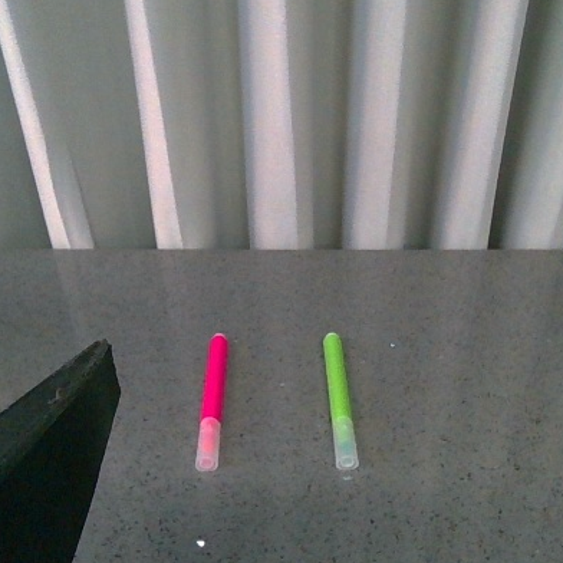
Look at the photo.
Prompt: Compute the x-y correction (tool frame, no approach) needed to point the gripper at the pink pen.
Response: It needs 2.9 in left and 10.4 in down.

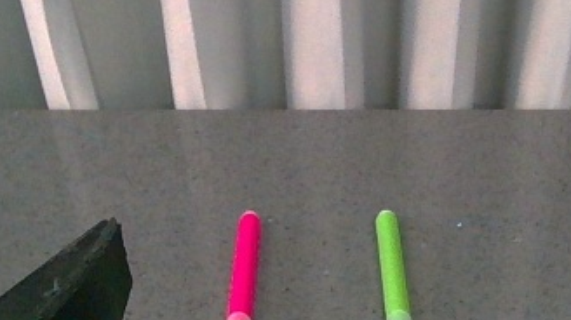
Prompt: Compute the x-y correction (tool frame, no approach) needed to point the gripper at the pink pen.
Response: It needs 3.0 in left and 10.5 in down.

